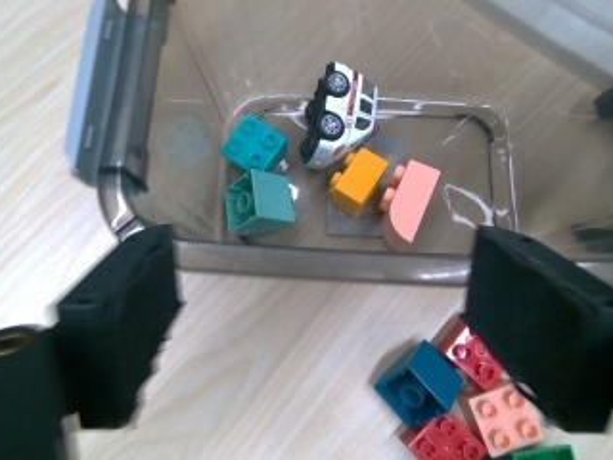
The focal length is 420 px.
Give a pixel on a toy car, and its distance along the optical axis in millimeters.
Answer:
(341, 115), 247 millimeters

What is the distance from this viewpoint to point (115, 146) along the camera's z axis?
0.152 metres

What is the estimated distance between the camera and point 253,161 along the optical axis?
10.36 inches

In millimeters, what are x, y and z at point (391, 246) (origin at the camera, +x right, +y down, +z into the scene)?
(54, 10, 267)

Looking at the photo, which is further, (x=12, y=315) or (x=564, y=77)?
(x=564, y=77)

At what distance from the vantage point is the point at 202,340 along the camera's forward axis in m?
0.260

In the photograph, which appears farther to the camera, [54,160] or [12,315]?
[54,160]

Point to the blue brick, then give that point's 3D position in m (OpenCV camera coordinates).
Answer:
(416, 380), at (0.062, 0.085, 0.237)

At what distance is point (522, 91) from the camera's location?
0.305m

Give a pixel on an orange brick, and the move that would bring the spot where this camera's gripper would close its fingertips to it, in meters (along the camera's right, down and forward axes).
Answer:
(357, 179), offset (0.026, -0.038, 0.135)

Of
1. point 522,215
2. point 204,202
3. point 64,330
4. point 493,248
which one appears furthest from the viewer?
point 522,215

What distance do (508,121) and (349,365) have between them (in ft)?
0.661

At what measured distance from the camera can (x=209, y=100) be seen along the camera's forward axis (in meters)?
0.252

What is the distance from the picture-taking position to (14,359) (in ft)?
0.197

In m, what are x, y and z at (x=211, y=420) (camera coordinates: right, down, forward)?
(-0.058, 0.116, 0.249)

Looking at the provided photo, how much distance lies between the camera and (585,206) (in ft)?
0.933

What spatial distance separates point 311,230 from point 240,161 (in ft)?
0.210

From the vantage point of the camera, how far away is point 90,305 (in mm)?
66

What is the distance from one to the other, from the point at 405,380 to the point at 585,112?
0.751 ft

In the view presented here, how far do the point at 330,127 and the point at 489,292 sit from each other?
169mm
